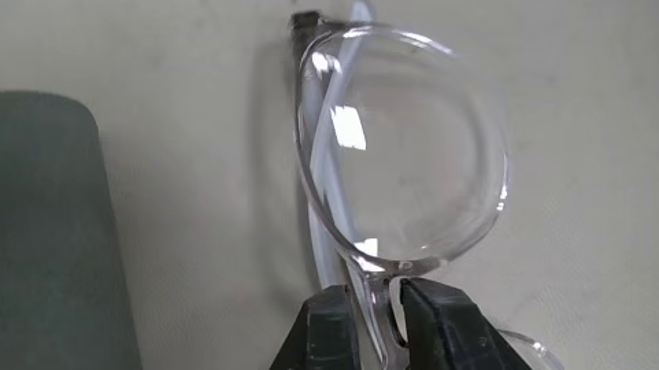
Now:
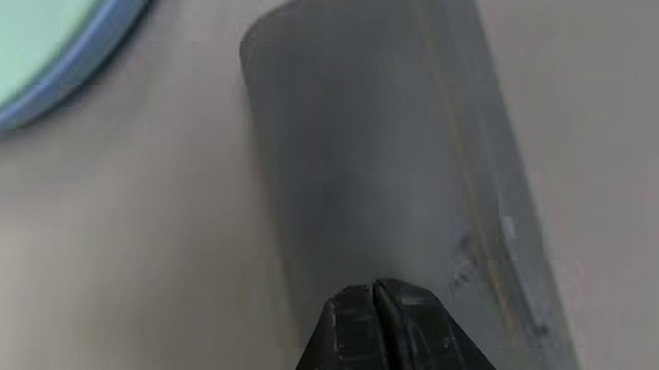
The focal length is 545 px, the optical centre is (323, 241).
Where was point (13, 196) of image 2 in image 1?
out of view
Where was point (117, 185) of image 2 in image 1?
out of view
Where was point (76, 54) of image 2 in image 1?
out of view
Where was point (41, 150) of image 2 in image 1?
out of view
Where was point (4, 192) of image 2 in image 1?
out of view
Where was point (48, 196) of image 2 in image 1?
out of view
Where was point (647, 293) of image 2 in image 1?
out of view
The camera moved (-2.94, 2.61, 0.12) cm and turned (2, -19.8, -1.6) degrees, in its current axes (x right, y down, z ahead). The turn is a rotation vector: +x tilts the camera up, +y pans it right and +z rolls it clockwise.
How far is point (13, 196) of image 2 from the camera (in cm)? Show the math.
Same point in image 1: out of view, so can't triangulate
Depth by eye ≈ 18.7 cm
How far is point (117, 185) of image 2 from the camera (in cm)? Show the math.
Same point in image 1: out of view, so can't triangulate
Depth by eye ≈ 16.9 cm
